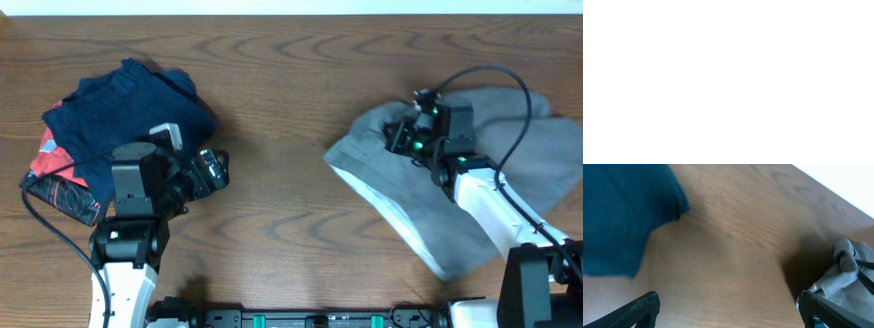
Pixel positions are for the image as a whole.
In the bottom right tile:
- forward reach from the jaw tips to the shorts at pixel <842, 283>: 17.2 centimetres
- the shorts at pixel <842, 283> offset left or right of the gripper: right: 23.8 centimetres
